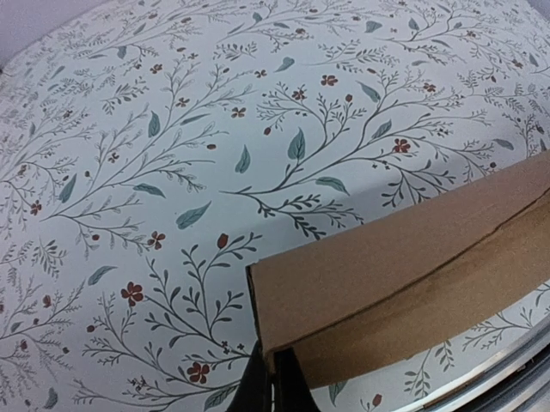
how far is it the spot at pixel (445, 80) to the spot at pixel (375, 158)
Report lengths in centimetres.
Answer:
14.1 cm
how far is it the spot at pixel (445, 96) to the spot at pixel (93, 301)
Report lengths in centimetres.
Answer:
37.3 cm
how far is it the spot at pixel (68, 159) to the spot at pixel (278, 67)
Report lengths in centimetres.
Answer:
24.5 cm
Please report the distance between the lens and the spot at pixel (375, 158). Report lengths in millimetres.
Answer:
225 mm
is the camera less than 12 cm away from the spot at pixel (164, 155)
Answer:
Nope
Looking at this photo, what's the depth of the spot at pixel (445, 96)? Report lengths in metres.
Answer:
0.247 m
